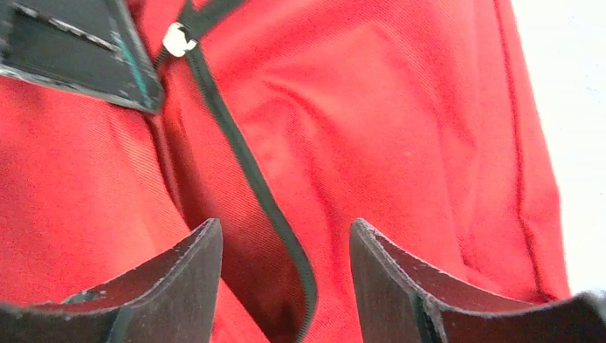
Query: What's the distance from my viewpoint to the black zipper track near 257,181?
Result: about 20.1cm
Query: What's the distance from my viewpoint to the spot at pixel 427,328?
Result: about 6.6cm
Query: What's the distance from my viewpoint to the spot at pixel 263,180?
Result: about 20.2cm
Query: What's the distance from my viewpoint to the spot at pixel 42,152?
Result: about 17.7cm
